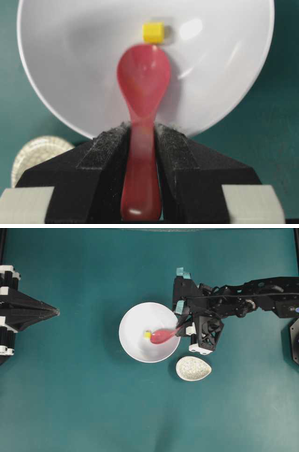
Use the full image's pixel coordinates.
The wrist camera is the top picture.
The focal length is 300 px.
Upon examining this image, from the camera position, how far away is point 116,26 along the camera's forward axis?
0.781ft

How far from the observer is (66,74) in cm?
21.1

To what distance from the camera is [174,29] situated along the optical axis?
9.18 inches

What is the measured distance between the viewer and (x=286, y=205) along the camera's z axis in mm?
226

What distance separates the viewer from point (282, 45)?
0.229 metres

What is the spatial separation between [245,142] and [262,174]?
27 mm

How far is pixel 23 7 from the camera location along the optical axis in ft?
0.633

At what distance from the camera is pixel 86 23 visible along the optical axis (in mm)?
230

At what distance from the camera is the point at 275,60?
22.9 cm

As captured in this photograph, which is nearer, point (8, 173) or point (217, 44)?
point (217, 44)

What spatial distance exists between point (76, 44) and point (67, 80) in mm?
35

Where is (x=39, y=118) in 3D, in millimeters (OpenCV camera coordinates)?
(-92, 2, 259)

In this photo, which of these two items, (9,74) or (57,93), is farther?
(9,74)

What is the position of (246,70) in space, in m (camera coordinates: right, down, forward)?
(0.058, -0.027, 0.179)

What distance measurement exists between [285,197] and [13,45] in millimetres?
253

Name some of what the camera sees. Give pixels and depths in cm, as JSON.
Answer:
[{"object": "block", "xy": [153, 32], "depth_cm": 22.3}]

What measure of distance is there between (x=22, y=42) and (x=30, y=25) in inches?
0.56
